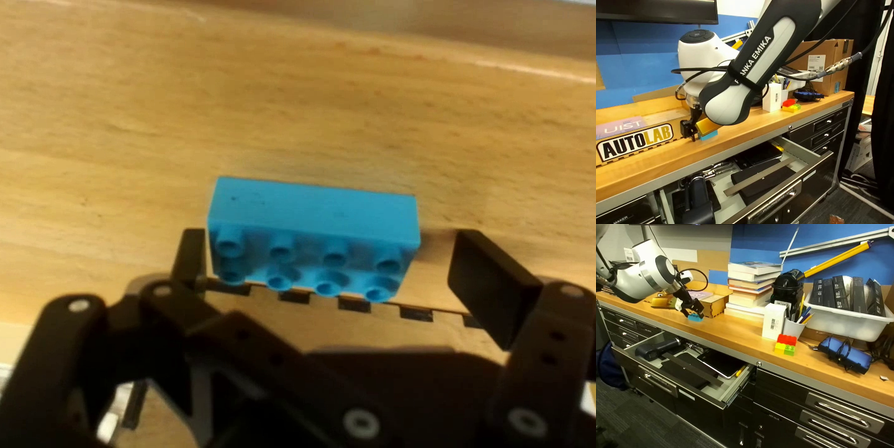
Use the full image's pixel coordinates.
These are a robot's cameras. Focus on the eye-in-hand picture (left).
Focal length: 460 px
Do you know how wide the block seen at (x=316, y=215) is (centimeters)? Tell me briefly.

My estimate is 3.5 centimetres.

From the image, estimate how long the block seen at (x=316, y=215) really is. Give it in centimeters. Tell me briefly.

About 6.3 centimetres, I think.

How much distance separates the camera from the block seen at (x=316, y=215) (centimeters)? Tell me briefly.

Its depth is about 13.9 centimetres.

